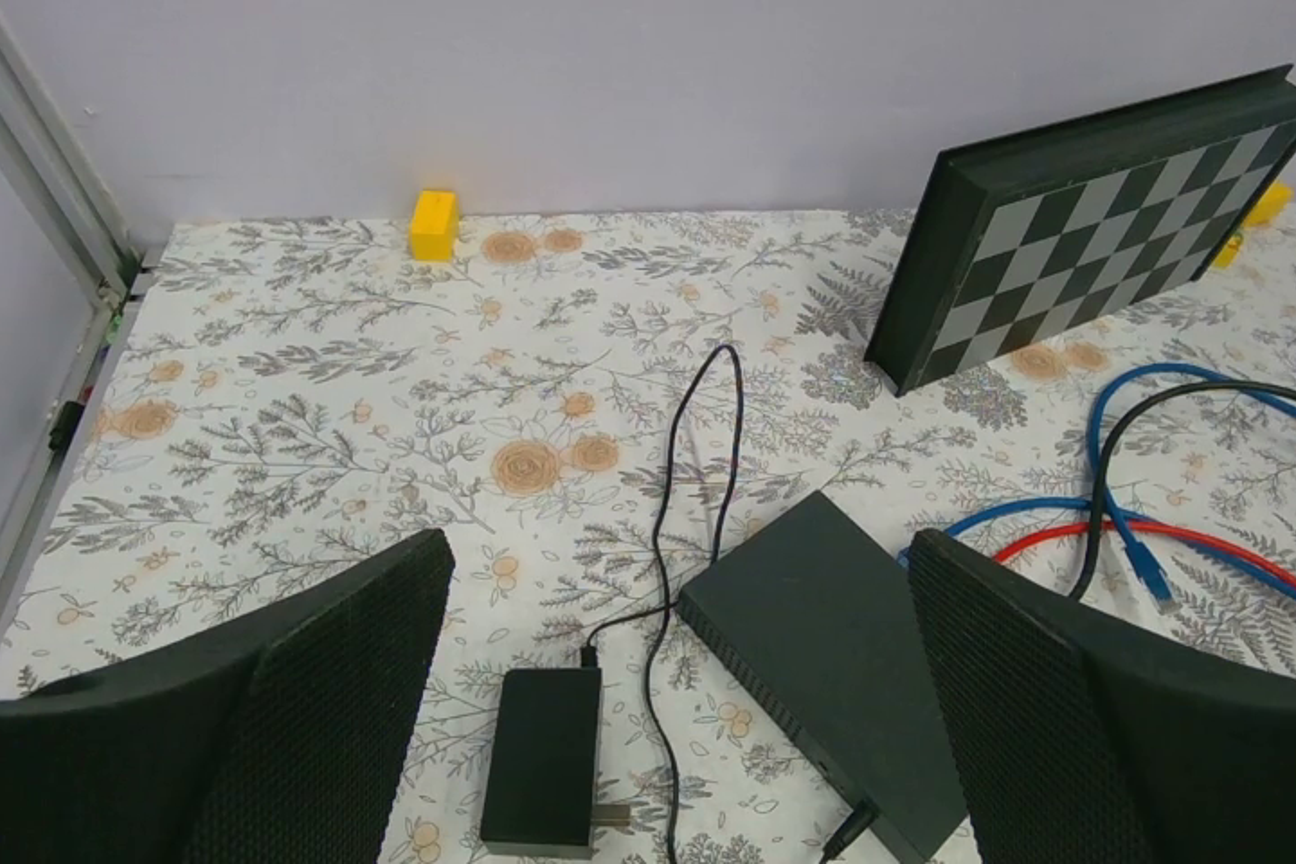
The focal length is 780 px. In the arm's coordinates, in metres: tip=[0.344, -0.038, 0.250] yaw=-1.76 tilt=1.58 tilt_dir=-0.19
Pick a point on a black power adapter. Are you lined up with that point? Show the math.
Black power adapter: pixel (539, 823)
Where the gripper would land if it went straight down: (641, 842)
Offset right in the image ~ -0.042 m
Offset up in the image ~ -0.001 m
Image right, in the arm's axes = (cos(yaw), sin(yaw)) = (cos(-1.76), sin(-1.76)) = (-0.188, -0.982)
Image up, in the arm's axes = (-sin(yaw), cos(yaw)) = (0.982, -0.188)
Move = offset right * image right + offset up * image up = -0.042 * (-0.188, -0.982) + (-0.001) * (0.982, -0.188) = (0.007, 0.041) m
Goal = tip + move = (0.344, -0.038) + (0.007, 0.041) = (0.351, 0.003) m
Length of the move = sqrt(0.007**2 + 0.041**2) = 0.042 m
Lined up (within 0.02 m)? 0.042 >= 0.02, so no
